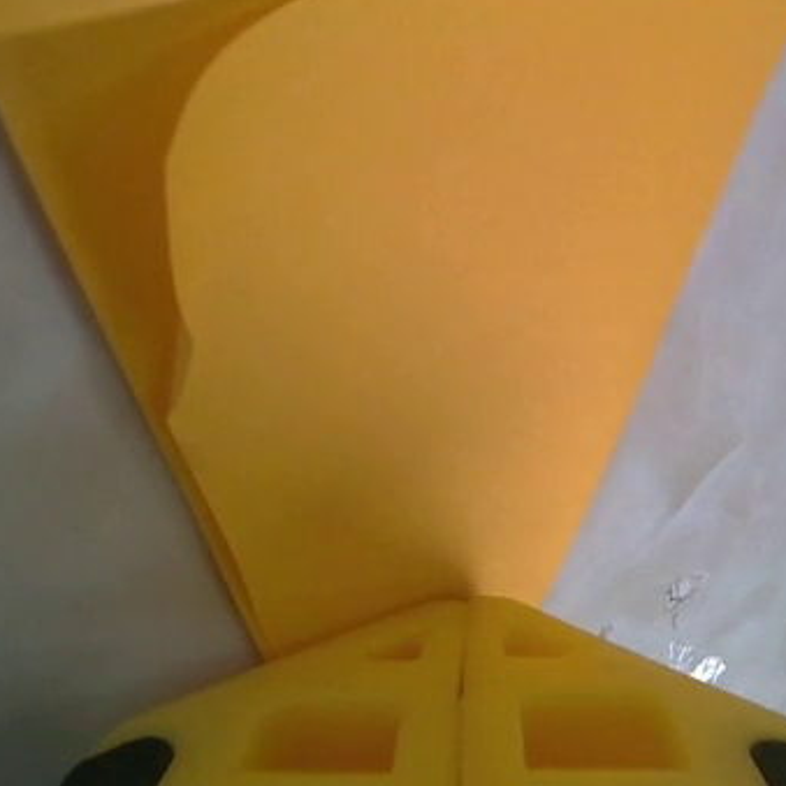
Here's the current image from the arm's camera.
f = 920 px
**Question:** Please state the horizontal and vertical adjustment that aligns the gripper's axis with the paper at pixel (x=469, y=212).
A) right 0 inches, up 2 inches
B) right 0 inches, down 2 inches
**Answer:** A

